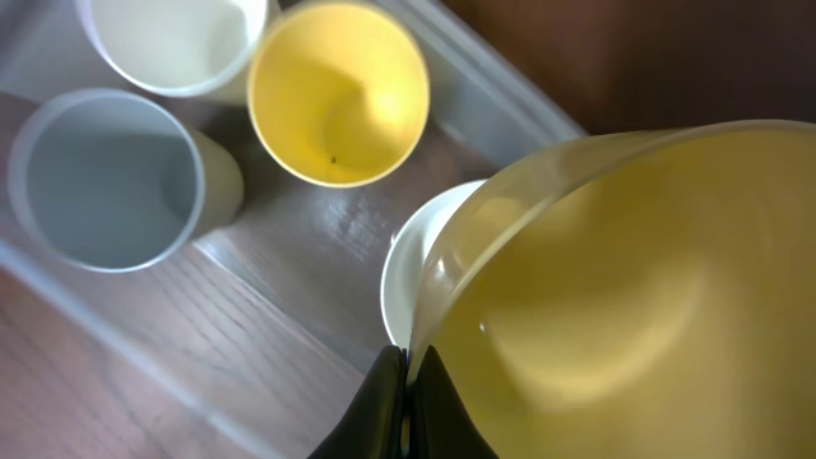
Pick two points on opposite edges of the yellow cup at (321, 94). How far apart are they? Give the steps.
Real size ≈ 7.4 cm
Edges: (249, 94), (429, 94)
Size in the image = 429 − 249 = 180 px
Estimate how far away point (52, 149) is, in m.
0.172
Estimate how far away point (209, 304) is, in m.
0.266
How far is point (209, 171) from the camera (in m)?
0.180
